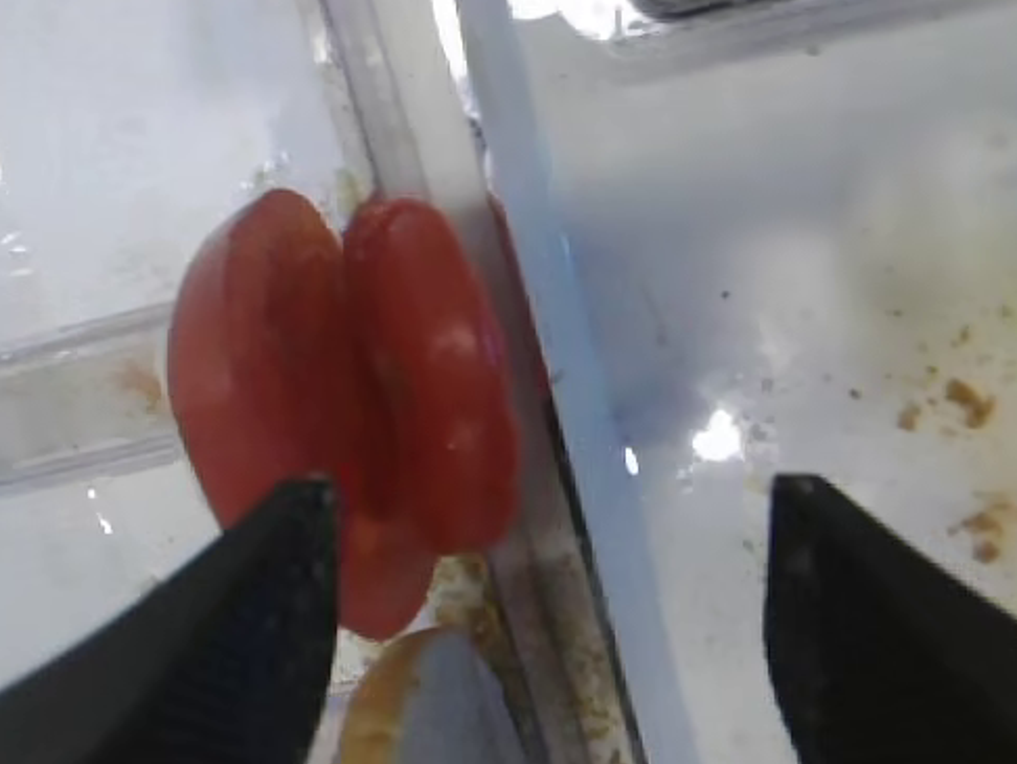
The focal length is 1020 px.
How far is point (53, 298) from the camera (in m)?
0.243
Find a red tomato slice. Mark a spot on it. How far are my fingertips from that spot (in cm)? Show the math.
Where the fingertips would meet: pixel (553, 550), depth ≈ 12.1 cm
Red tomato slice: pixel (423, 315), depth ≈ 16.0 cm
Forward = object depth - fingertip depth = 16.0 - 12.1 = 3.9 cm
Right of the fingertips ≈ -2.0 cm
Down from the fingertips ≈ -2.8 cm
Distance = sqrt(forward^2 + right^2 + down^2) = sqrt(3.9^2 + (-2.0)^2 + (-2.8)^2) = 5.2 cm
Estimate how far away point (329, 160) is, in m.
0.229
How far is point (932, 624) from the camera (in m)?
0.083
